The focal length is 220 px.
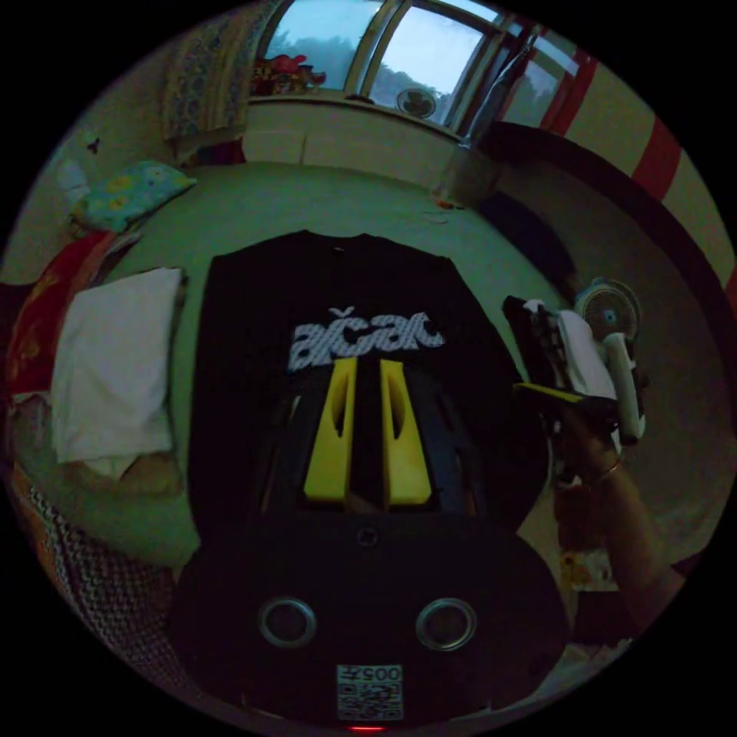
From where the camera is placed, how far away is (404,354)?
1.920ft

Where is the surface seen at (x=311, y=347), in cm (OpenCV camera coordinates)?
(-15.3, -7.1, 52.7)

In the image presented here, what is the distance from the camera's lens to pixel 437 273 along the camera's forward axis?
81.2 cm

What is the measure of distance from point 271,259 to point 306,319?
286 mm

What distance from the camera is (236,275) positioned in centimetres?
55.3

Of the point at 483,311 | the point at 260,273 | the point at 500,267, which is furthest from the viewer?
the point at 500,267

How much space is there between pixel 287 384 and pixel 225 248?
66.2cm

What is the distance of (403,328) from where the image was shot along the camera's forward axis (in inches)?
24.56

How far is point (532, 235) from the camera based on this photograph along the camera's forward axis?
153.9cm

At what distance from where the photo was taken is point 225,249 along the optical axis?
25.02 inches

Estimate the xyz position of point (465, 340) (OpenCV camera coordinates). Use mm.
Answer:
(309, -116, 670)

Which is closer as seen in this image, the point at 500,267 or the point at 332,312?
the point at 332,312

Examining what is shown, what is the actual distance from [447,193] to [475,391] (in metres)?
2.121

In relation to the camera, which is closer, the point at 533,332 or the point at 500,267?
the point at 533,332

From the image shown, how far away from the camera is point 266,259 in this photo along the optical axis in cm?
60.9

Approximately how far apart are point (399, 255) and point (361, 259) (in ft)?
0.597

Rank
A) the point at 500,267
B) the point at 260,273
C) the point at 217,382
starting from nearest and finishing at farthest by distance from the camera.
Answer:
the point at 217,382 < the point at 260,273 < the point at 500,267

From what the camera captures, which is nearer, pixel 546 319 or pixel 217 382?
pixel 217 382

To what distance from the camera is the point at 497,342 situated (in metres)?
0.702

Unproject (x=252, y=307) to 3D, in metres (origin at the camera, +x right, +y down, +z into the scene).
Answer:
(-0.333, -0.189, 0.528)

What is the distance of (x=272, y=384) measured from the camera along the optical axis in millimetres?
469

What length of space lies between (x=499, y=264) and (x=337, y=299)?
1.266 metres

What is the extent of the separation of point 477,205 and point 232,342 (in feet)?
10.060
